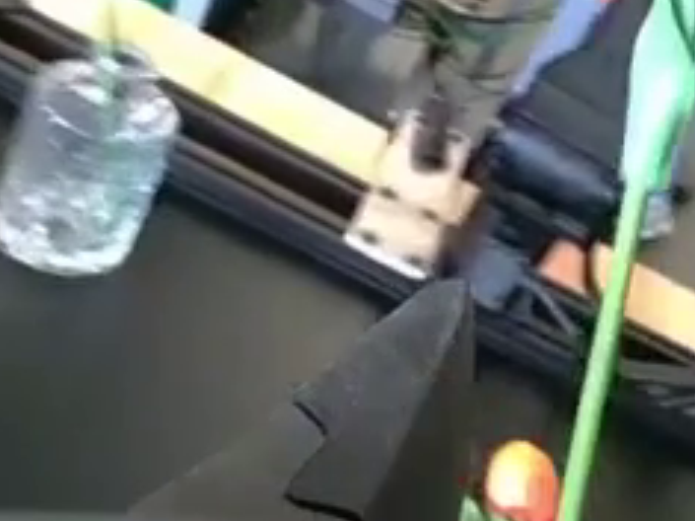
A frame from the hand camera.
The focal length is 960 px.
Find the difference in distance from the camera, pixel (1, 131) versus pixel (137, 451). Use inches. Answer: 4.7 inches
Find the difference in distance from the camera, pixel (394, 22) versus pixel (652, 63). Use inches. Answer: 90.6 inches
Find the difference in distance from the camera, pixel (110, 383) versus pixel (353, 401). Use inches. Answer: 14.5 inches
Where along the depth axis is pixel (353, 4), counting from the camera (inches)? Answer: 96.9 inches
